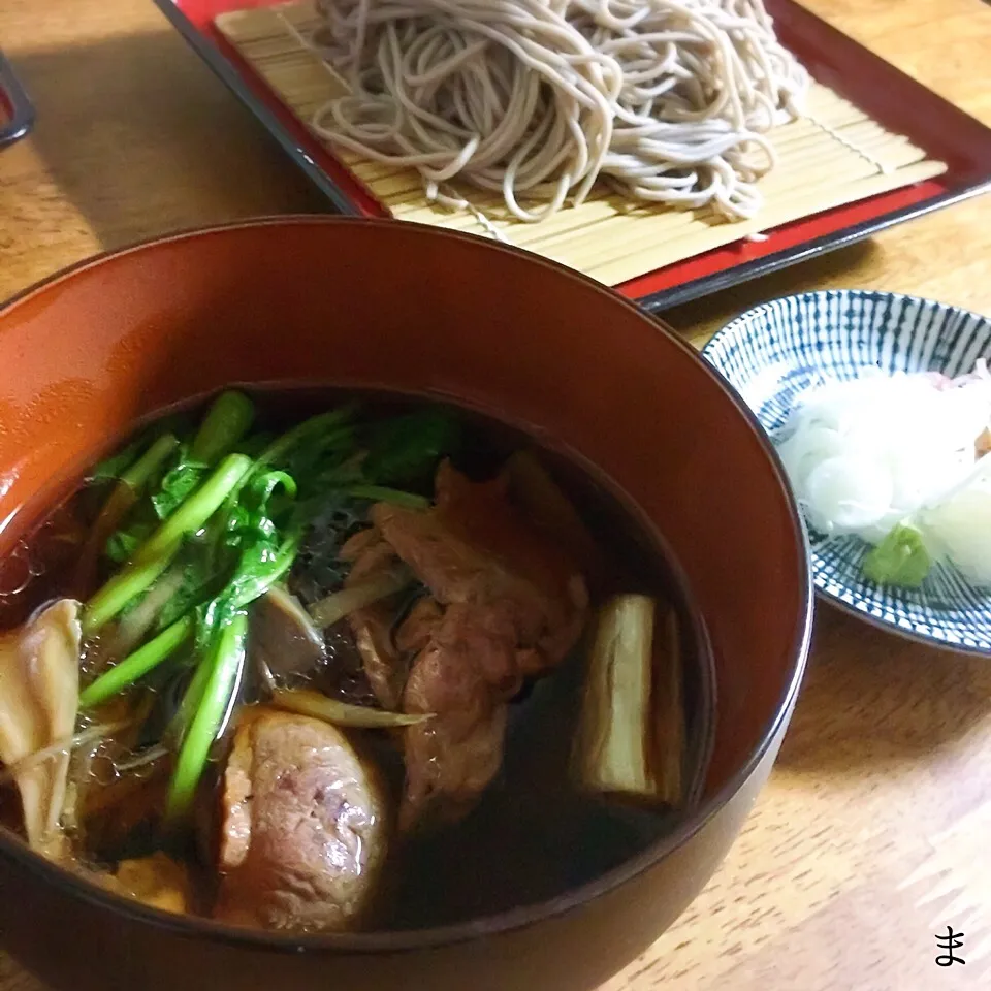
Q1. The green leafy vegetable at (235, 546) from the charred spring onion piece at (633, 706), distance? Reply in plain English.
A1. Estimated: 2.6 inches.

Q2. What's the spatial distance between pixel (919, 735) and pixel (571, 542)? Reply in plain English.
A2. Close to 2.4 inches.

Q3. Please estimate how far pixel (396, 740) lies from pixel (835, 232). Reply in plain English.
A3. Just about 6.1 inches.

